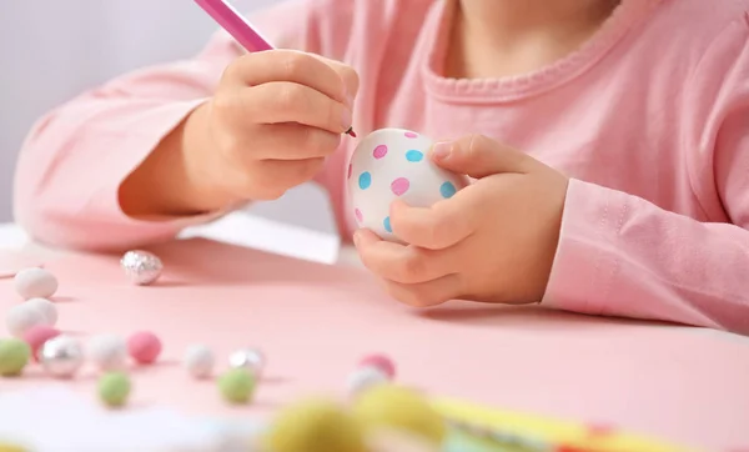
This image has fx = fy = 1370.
> Is the surface at column 724, row 189 set back farther from the camera than the surface at column 401, row 147? Answer yes or no.
yes
> Depth of the small decorative egg at column 395, row 177 from the viewer?
58.8cm
> From the camera, how far is the surface at column 547, row 242?
60.1cm
> For this image, determine the depth of the surface at column 598, row 224.
59.7cm
